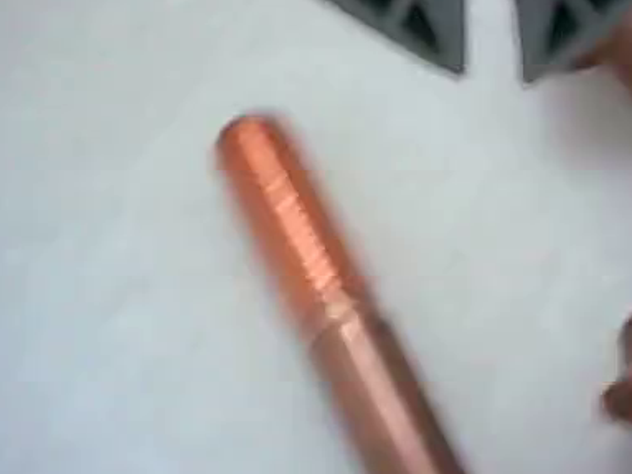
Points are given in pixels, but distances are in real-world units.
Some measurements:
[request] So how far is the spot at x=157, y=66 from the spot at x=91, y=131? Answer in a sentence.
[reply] Going straight from the spot at x=157, y=66 to the spot at x=91, y=131 covers 2.2 cm.
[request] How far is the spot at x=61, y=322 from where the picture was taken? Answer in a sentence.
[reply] The distance from the camera to the spot at x=61, y=322 is 19.1 cm.
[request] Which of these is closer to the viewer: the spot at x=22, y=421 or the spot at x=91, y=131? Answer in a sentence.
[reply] Of the spot at x=22, y=421 and the spot at x=91, y=131, the one in front from the camera's view is the spot at x=91, y=131.
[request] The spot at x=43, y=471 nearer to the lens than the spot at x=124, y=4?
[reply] No.
